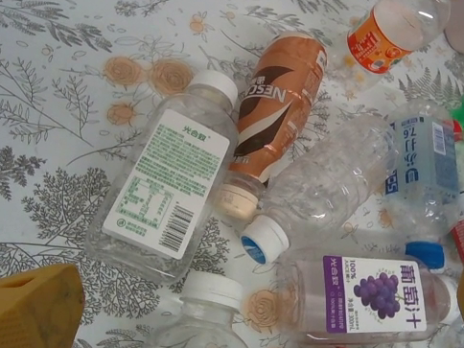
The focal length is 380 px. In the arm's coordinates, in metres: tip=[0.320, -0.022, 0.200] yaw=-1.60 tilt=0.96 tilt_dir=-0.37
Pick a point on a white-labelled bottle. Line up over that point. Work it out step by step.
White-labelled bottle: pixel (146, 230)
Spot straight below the gripper: (148, 304)
Error right in the picture: about -0.013 m
Error up in the picture: about 0.042 m
Picture right, in the arm's axes = (cos(yaw), sin(yaw)) = (cos(-1.60), sin(-1.60)) = (-0.029, -1.000)
Picture up, in the arm's axes = (-sin(yaw), cos(yaw)) = (1.000, -0.029)
Move = error right * picture right + error up * picture up = -0.013 * (-0.029, -1.000) + 0.042 * (1.000, -0.029) = (0.042, 0.012) m
Goal = tip + move = (0.320, -0.022) + (0.042, 0.012) = (0.362, -0.010) m
Distance to move = sqrt(0.042^2 + 0.012^2) = 0.044 m
Lined up before moving (within 0.02 m)? 0.044 >= 0.02, so no
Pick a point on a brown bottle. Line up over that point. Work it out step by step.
Brown bottle: pixel (280, 96)
Spot straight below the gripper: (148, 304)
Error right in the picture: about 0.076 m
Error up in the picture: about 0.151 m
Picture right, in the arm's axes = (cos(yaw), sin(yaw)) = (cos(-1.60), sin(-1.60)) = (-0.029, -1.000)
Picture up, in the arm's axes = (-sin(yaw), cos(yaw)) = (1.000, -0.029)
Move = error right * picture right + error up * picture up = 0.076 * (-0.029, -1.000) + 0.151 * (1.000, -0.029) = (0.149, -0.080) m
Goal = tip + move = (0.320, -0.022) + (0.149, -0.080) = (0.469, -0.102) m
Distance to move = sqrt(0.149^2 + (-0.080)^2) = 0.169 m
Lined up before moving (within 0.02 m)? 0.169 >= 0.02, so no
